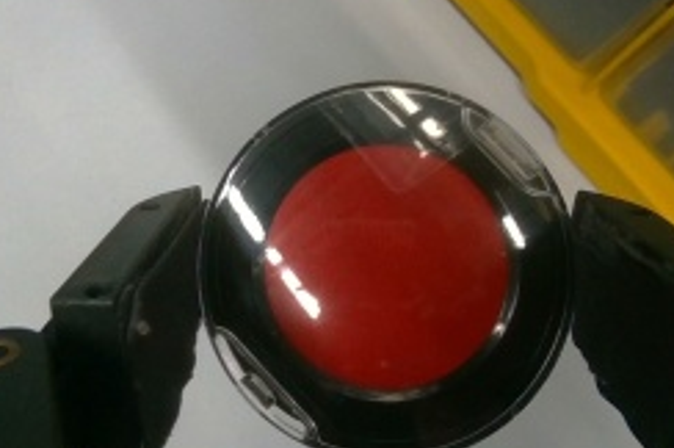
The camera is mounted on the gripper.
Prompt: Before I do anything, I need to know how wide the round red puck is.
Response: 3.5 centimetres

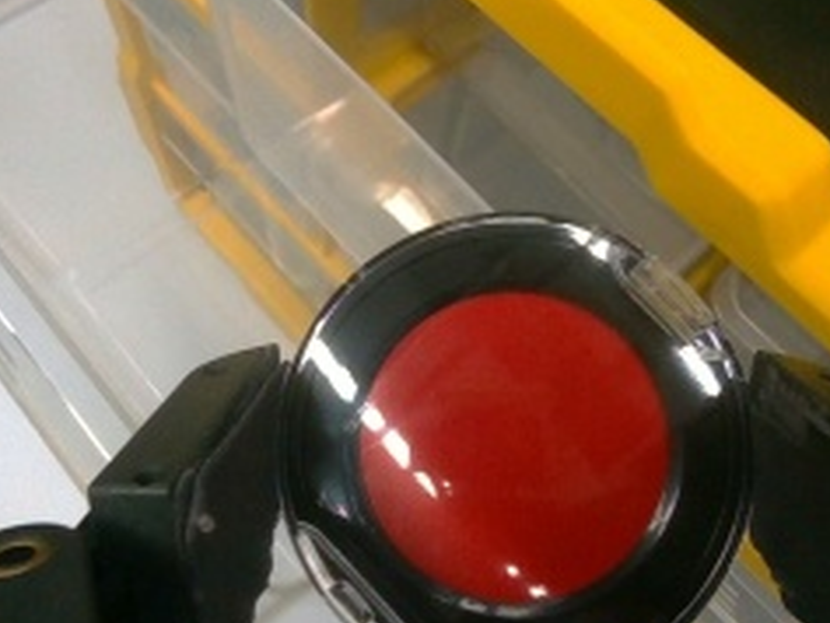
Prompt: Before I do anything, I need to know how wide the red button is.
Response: 3.5 centimetres

